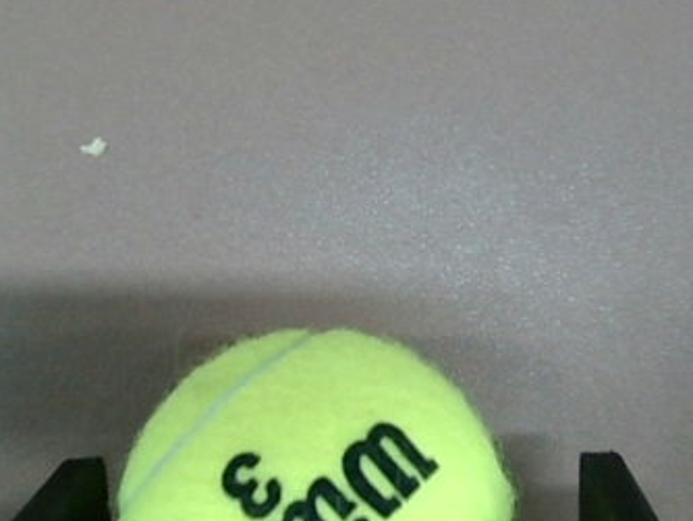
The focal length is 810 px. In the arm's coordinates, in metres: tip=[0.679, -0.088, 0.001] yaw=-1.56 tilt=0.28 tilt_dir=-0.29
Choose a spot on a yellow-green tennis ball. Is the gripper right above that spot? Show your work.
Yellow-green tennis ball: pixel (318, 497)
Where the gripper would land: (346, 482)
Error right in the image ≈ -0.005 m
Error up in the image ≈ 0.005 m
Image right, in the arm's axes = (cos(yaw), sin(yaw)) = (cos(-1.56), sin(-1.56)) = (0.011, -1.000)
Image up, in the arm's axes = (-sin(yaw), cos(yaw)) = (1.000, 0.011)
Move = error right × image right + error up × image up = -0.005 × (0.011, -1.000) + 0.005 × (1.000, 0.011) = (0.005, 0.005) m
Target = tip + move = (0.679, -0.088) + (0.005, 0.005) = (0.684, -0.083) m
Distance to move = √(0.005² + 0.005²) = 0.007 m
Lined up (within 0.02 m)? 0.007 < 0.02, so yes
